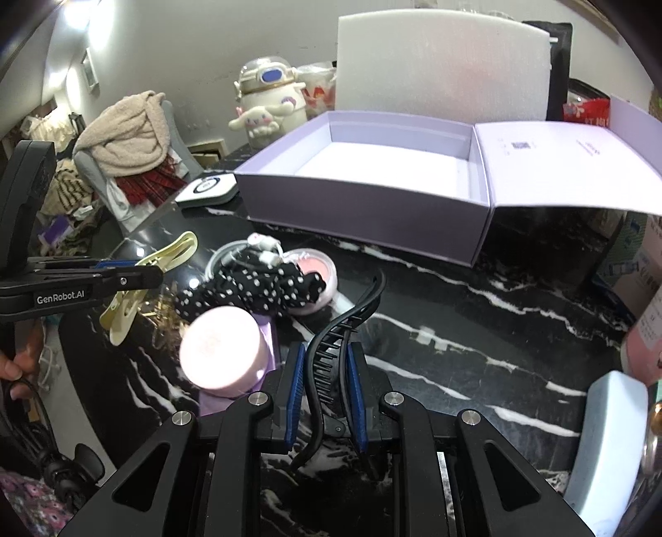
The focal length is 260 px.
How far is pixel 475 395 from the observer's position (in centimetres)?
12.0

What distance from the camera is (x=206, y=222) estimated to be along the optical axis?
27.2cm

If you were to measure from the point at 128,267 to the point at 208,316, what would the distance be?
82mm

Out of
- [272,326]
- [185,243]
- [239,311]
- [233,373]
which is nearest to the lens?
[233,373]

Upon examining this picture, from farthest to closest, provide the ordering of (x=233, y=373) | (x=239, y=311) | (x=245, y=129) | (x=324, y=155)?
(x=324, y=155) → (x=245, y=129) → (x=239, y=311) → (x=233, y=373)

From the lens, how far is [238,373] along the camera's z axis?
0.112 metres

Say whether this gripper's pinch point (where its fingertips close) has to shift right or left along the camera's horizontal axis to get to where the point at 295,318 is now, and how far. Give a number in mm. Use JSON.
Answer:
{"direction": "left", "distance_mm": 23}

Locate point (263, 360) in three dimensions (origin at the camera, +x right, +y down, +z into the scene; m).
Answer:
(-0.033, 0.041, 0.126)

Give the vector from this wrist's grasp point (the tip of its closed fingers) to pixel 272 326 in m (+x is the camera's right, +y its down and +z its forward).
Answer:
(-0.035, -0.008, 0.029)

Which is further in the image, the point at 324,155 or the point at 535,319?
the point at 324,155

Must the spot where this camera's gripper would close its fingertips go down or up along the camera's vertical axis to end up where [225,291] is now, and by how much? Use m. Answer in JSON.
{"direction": "up", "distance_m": 0.031}

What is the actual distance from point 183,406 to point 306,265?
5.35 inches

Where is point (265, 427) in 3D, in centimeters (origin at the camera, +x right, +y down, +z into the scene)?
(-1.8, 4.3, 6.5)

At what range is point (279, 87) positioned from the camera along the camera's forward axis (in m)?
0.265

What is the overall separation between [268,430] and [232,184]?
300 mm

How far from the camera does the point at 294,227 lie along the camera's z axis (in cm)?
23.7

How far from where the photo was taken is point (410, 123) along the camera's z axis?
294 millimetres

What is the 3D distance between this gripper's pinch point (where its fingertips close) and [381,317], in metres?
0.052

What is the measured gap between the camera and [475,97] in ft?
0.768

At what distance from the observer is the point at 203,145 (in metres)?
0.890

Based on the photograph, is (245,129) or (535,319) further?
(245,129)

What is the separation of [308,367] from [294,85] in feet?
1.168

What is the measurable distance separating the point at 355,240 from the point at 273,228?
3.29 inches

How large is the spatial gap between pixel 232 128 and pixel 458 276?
33.5 cm

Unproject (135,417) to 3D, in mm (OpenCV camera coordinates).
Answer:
(-144, 102, 131)

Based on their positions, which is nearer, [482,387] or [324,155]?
[482,387]

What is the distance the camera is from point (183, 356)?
121mm
